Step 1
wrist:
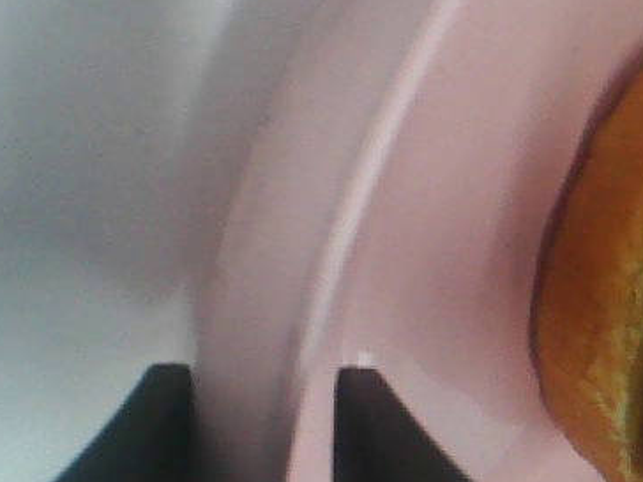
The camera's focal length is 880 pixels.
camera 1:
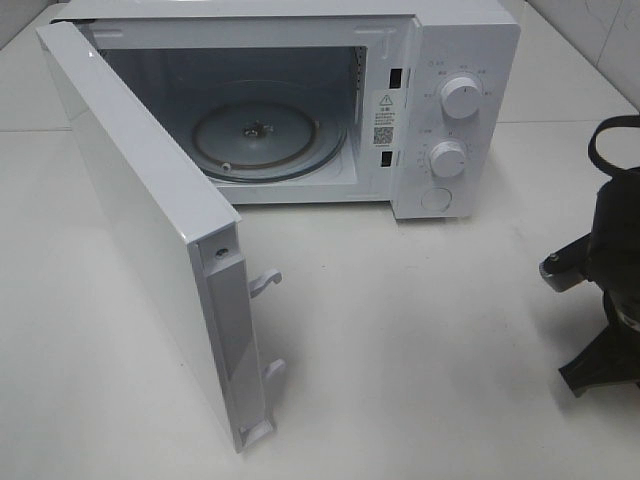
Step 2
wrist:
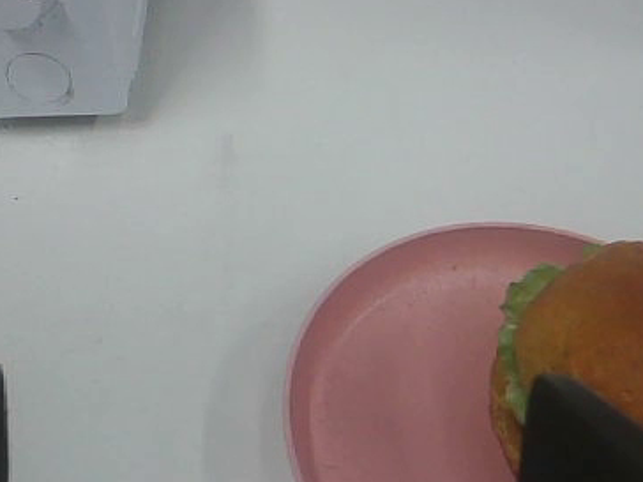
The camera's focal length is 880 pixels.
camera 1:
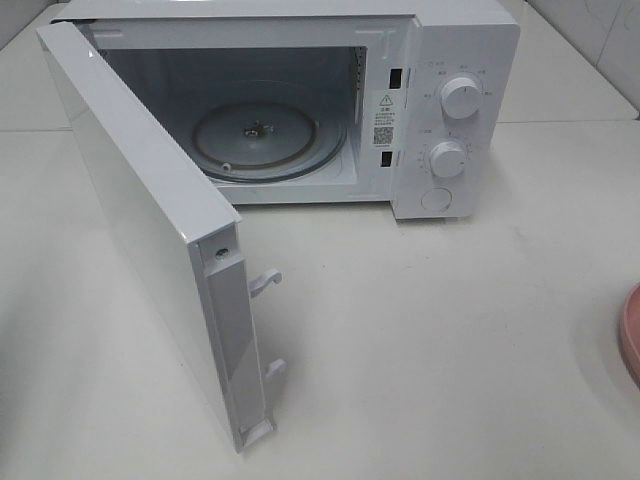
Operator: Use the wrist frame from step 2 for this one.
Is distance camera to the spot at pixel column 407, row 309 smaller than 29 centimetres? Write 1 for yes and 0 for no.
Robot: 0
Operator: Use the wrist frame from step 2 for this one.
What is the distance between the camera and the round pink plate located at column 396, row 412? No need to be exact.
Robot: 40 centimetres
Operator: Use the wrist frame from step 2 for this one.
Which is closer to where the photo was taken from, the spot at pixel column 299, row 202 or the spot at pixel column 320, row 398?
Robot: the spot at pixel column 320, row 398
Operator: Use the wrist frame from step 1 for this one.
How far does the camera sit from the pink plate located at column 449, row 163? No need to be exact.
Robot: 15 centimetres
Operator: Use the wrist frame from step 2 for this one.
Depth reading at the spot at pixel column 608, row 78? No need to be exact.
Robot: 56 centimetres
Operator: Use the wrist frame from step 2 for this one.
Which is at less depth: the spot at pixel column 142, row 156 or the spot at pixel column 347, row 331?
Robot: the spot at pixel column 347, row 331
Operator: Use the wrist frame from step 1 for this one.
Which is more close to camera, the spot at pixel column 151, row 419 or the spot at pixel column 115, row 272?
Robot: the spot at pixel column 151, row 419
